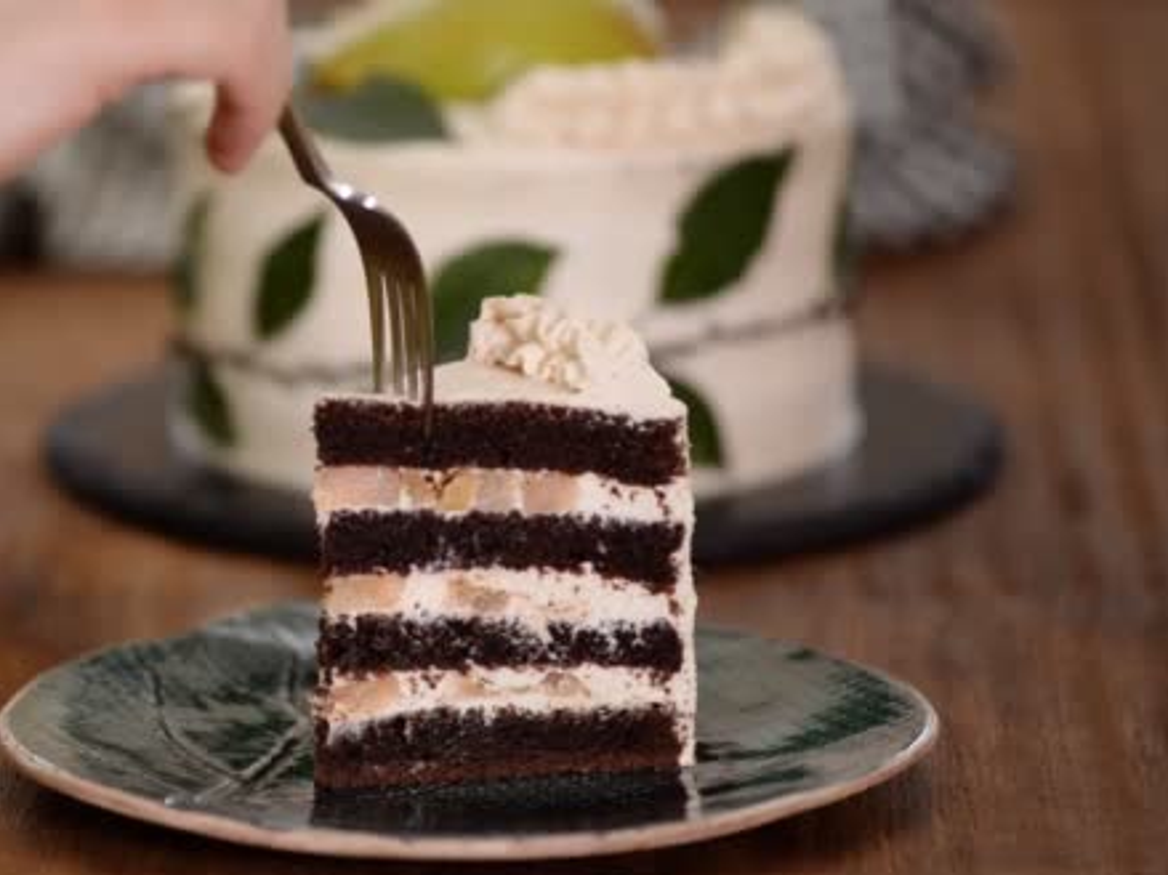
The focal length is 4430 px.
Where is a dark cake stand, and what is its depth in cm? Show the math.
Location: (748, 525)
Edges: (62, 477), (996, 469)
Span in pixels = sqrt((996 - 62)**2 + (477 - 469)**2) = 934 px
True span ~ 26.5 cm
Depth = focal length * true span / span in pixels = 4430 * 26.5 / 934 = 125.7 cm
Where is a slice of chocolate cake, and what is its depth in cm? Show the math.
Location: (506, 565)
Edges: (458, 777), (560, 309)
Span in pixels = sqrt((560 - 458)**2 + (777 - 309)**2) = 479 px
True span ~ 10.7 cm
Depth = focal length * true span / span in pixels = 4430 * 10.7 / 479 = 99.0 cm
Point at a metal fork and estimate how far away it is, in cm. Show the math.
Location: (381, 272)
Edges: (291, 107), (432, 421)
Span in pixels = sqrt((432 - 291)**2 + (421 - 107)**2) = 344 px
True span ~ 8.0 cm
Depth = focal length * true span / span in pixels = 4430 * 8.0 / 344 = 103.0 cm
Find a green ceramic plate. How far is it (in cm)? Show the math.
Location: (259, 748)
Edges: (3, 740), (913, 756)
Span in pixels = sqrt((913 - 3)**2 + (756 - 740)**2) = 910 px
True span ~ 20.1 cm
Depth = focal length * true span / span in pixels = 4430 * 20.1 / 910 = 97.8 cm
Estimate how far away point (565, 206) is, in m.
1.20
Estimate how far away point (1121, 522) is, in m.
1.23
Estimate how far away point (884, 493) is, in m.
1.23
